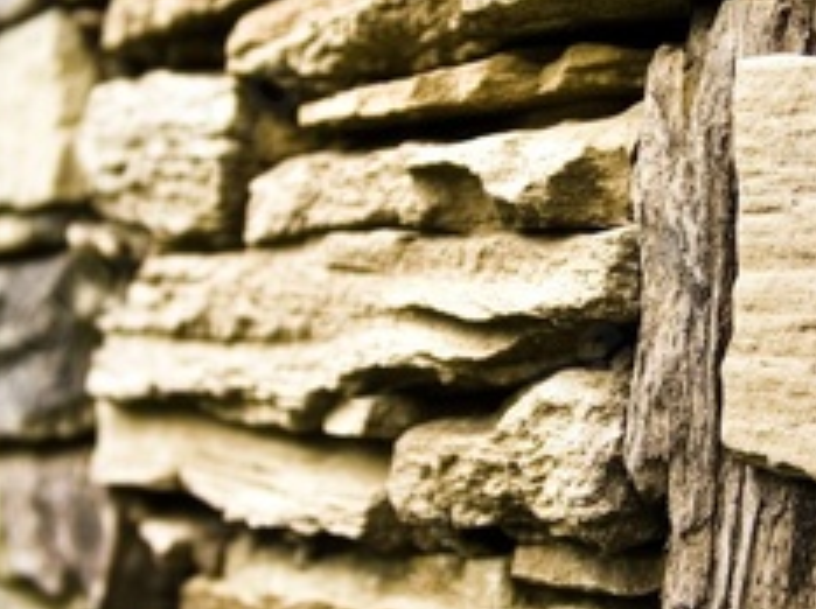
Prompt: I'd like the distance from the camera to the limestone block seen at x=365, y=320.
A. 676 mm
B. 1094 mm
Response: B

